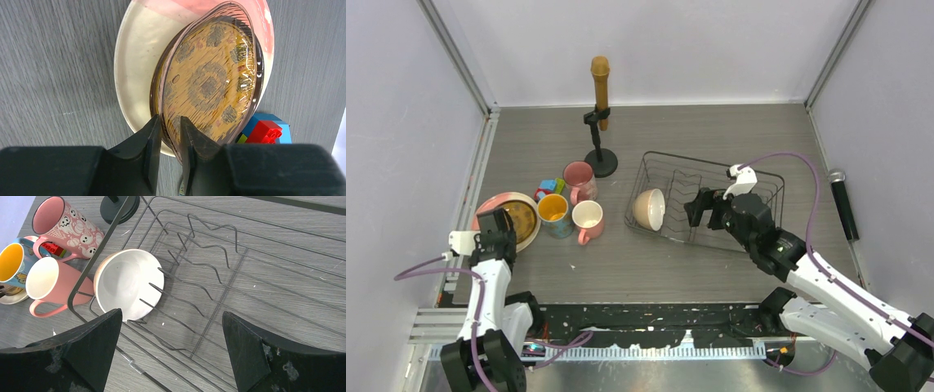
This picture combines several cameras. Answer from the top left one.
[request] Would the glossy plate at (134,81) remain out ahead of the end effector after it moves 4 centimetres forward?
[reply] no
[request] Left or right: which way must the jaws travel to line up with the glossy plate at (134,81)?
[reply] left
